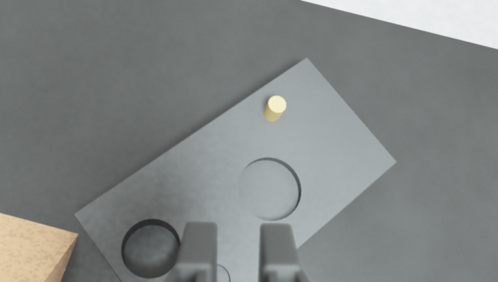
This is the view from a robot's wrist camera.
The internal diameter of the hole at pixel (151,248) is 0.03 metres.
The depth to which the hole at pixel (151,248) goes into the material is 0.02 metres.
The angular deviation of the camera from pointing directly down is 22°.
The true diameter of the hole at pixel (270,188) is 0.04 metres.
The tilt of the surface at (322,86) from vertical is 90°.
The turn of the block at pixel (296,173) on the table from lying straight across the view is 39°.
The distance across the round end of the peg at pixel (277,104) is 0.01 metres.
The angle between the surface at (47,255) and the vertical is 37°.
